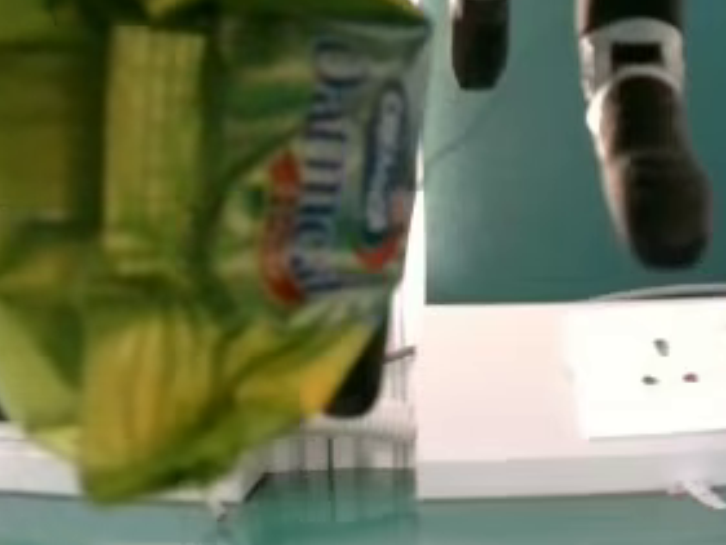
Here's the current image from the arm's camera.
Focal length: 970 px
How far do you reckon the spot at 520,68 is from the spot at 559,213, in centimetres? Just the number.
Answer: 10
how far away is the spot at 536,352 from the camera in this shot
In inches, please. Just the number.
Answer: 22
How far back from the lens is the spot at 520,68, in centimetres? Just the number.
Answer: 60
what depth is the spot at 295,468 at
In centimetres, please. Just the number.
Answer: 55
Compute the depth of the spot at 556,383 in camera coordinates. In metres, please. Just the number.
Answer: 0.53
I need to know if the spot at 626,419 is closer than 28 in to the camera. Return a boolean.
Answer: True
